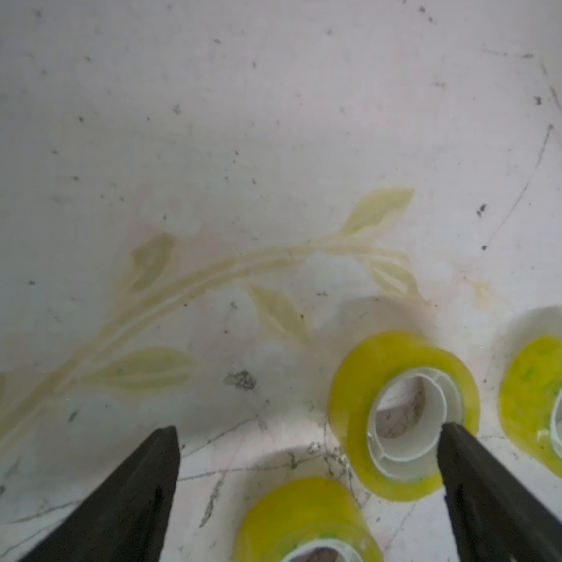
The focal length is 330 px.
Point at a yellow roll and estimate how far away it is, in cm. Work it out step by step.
Pixel: (395, 466)
Edge pixels: (358, 475), (440, 349)
Size in the image = √((440 − 358)² + (475 − 349)²) = 150 px
Actual size ≈ 4.6 cm
Distance from the camera = focal length × actual size ÷ size in the image = 330 × 4.6 ÷ 150 = 10.1 cm
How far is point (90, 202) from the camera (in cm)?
9.2
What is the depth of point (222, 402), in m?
0.11
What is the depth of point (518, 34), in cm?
12.3
